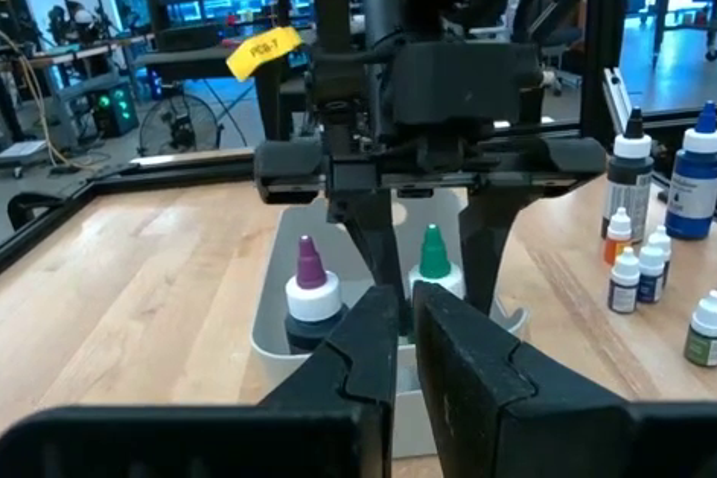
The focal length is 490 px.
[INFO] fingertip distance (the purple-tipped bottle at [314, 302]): 5.5 inches
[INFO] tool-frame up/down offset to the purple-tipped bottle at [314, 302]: down: 2.8 inches
